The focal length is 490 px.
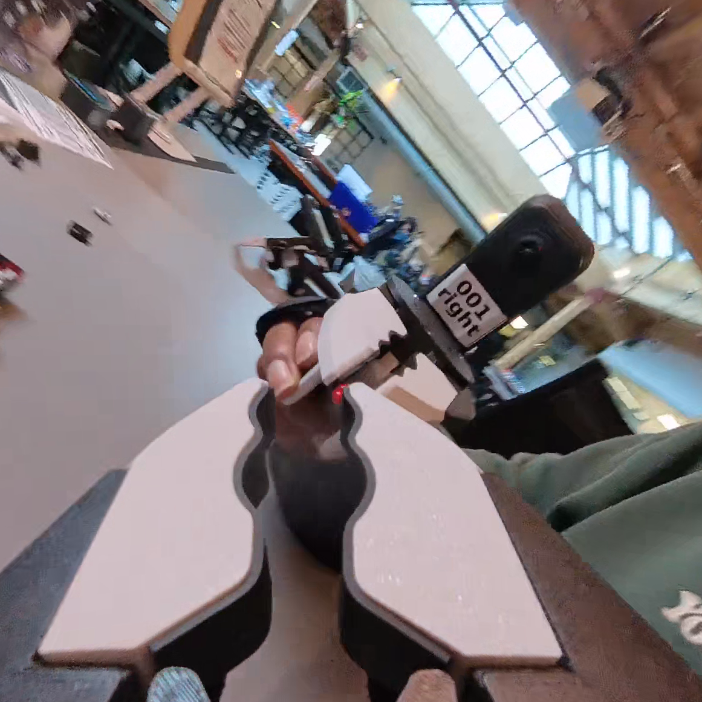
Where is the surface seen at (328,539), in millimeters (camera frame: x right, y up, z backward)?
(-16, -129, -313)

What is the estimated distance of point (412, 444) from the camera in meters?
0.100

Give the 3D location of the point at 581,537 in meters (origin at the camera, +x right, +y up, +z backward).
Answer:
(0.146, -0.121, -0.308)

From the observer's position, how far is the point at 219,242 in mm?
918

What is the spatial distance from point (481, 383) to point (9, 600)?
3534 millimetres

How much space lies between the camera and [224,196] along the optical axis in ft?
4.091

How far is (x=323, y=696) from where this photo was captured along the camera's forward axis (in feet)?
0.747

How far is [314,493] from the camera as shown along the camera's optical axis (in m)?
0.336

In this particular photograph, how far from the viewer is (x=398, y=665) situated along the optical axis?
6.4 cm

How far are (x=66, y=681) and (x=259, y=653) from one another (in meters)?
0.200

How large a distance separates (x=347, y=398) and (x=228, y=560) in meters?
0.054

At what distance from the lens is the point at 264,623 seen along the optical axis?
69mm

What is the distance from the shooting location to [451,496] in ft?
0.284

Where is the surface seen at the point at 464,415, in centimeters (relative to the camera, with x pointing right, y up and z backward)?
(5.0, -3.1, -22.2)

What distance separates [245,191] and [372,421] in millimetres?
1580

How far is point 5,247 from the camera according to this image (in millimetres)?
301
